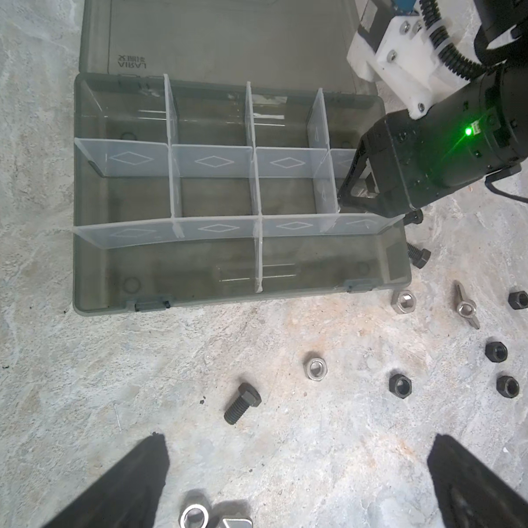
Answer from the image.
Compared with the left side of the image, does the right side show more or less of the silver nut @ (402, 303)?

more

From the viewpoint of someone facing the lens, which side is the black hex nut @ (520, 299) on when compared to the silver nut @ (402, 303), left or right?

left

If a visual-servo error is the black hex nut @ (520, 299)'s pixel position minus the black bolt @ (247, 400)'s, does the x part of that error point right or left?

right

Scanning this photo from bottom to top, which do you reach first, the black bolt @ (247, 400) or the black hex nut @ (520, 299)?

the black bolt

